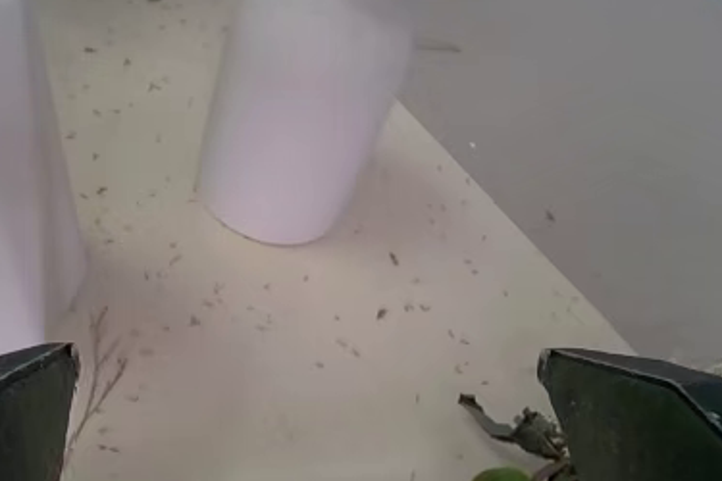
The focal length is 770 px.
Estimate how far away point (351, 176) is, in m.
0.34
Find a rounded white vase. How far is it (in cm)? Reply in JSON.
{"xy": [318, 49], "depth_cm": 27.8}
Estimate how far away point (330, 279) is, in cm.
35.5
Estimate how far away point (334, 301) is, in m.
0.35
